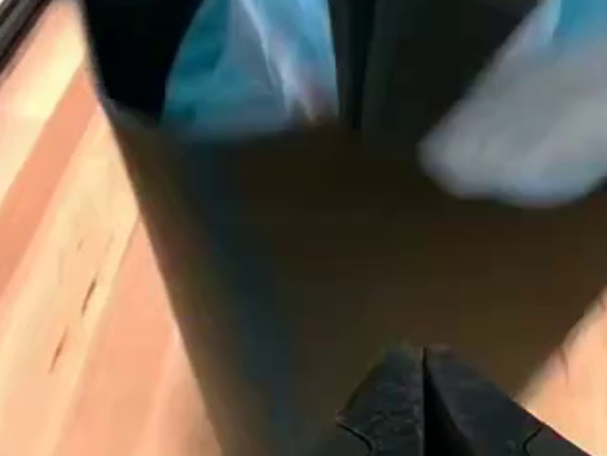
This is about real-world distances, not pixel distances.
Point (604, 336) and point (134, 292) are 30.5 centimetres apart.
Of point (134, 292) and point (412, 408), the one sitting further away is point (134, 292).
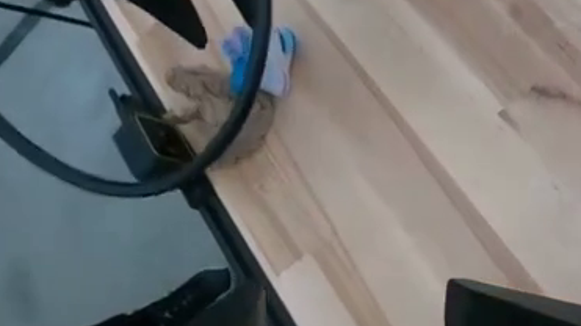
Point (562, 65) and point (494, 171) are 7.2 centimetres apart.
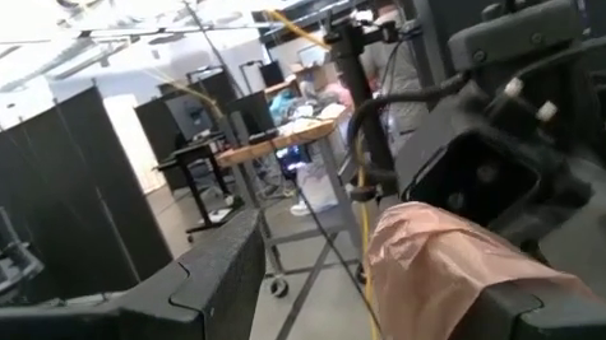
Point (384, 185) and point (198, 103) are 336.6 centimetres apart.
